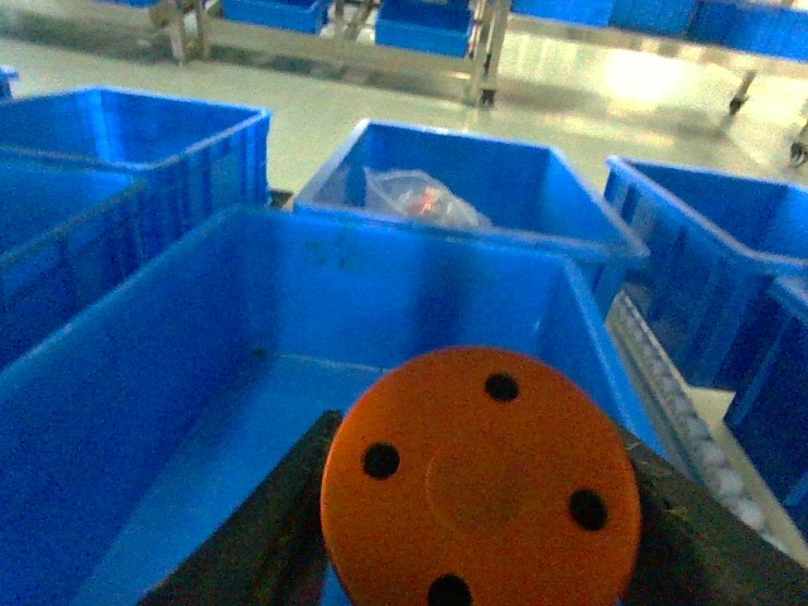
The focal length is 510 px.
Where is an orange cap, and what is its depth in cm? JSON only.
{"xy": [480, 485], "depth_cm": 6.7}
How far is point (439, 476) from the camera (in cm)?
6.8
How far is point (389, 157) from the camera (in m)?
0.88
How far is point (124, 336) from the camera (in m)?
0.31
